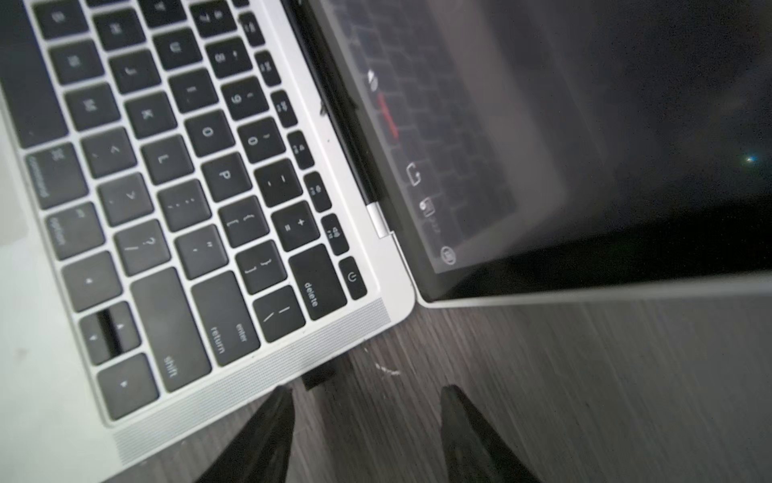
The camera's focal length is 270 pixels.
**Question:** From the jaws, how far left or right is the receiver? (in centimetres)
**Answer:** left: 1.9 cm

**Question:** I need the approach-axis distance from the fingertips to the receiver. (in centimetres)
**Answer:** 1.6 cm

